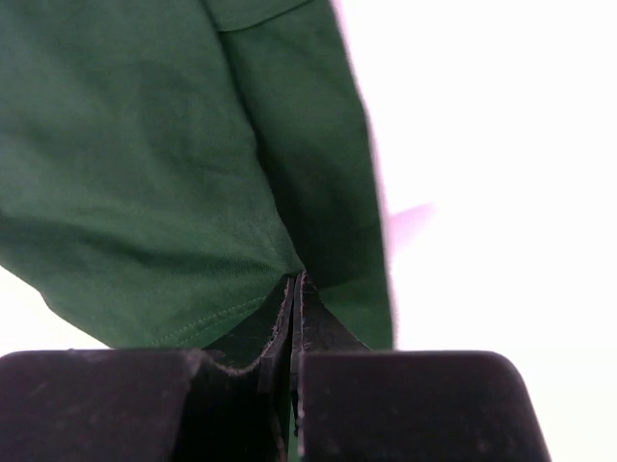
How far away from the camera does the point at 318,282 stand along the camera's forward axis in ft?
0.607

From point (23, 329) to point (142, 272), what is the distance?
0.142 metres

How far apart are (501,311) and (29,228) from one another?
0.824 feet

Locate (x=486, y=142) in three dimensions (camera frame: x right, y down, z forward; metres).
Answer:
(0.072, -0.037, 0.154)

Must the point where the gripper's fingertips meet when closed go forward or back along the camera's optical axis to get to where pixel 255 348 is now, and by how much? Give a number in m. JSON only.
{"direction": "back", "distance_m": 0.071}

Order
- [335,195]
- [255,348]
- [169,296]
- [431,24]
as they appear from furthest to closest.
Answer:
[169,296], [335,195], [431,24], [255,348]

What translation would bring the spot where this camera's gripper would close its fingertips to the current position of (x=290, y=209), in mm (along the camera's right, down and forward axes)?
(-4, -31, 29)

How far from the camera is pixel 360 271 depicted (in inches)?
7.15

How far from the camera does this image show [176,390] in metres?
0.032

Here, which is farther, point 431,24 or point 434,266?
point 434,266

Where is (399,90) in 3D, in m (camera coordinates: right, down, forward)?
(0.037, -0.059, 0.156)

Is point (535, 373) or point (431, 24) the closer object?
point (431, 24)

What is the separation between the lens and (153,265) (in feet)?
0.655

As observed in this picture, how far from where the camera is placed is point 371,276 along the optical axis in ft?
0.595

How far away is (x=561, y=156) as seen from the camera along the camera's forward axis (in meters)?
0.149

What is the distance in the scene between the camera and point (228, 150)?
0.171 m

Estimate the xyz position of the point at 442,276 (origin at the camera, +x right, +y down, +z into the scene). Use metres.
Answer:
(0.062, 0.020, 0.177)

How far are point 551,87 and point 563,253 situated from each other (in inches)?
2.69

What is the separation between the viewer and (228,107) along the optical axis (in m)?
0.166

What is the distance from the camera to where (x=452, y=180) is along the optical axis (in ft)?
0.533

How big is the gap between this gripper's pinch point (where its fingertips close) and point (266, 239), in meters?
0.032

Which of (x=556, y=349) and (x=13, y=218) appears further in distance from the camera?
(x=13, y=218)

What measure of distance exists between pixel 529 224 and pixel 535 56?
66 mm

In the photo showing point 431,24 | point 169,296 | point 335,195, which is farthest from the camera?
point 169,296

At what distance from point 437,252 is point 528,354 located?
0.219 feet

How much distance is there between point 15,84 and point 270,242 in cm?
14.9

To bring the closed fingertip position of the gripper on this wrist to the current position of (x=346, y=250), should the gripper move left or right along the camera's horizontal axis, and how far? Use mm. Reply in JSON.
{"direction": "right", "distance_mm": 22}
